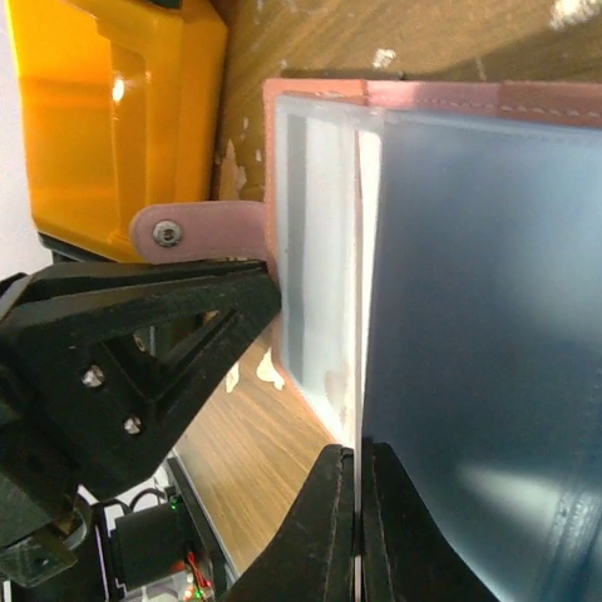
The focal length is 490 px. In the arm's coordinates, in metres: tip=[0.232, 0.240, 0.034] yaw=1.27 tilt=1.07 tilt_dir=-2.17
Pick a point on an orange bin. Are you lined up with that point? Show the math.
Orange bin: pixel (121, 75)
Where the gripper would land if lowered straight down: (433, 447)
Offset right in the image ≈ -0.130 m
Offset up in the image ≈ 0.099 m
Image right, in the arm's axes = (cos(yaw), sin(yaw)) = (cos(1.27), sin(1.27)) = (0.296, 0.955)
Image up, in the arm's axes = (-sin(yaw), cos(yaw)) = (-0.955, 0.296)
Move = offset right × image right + offset up × image up = -0.130 × (0.296, 0.955) + 0.099 × (-0.955, 0.296) = (-0.133, -0.095) m
Goal = tip + move = (0.232, 0.240) + (-0.133, -0.095) = (0.099, 0.145) m
Distance to move = √((-0.133)² + (-0.095)²) = 0.163 m
Lined up (within 0.02 m)? 0.163 ≥ 0.02, so no
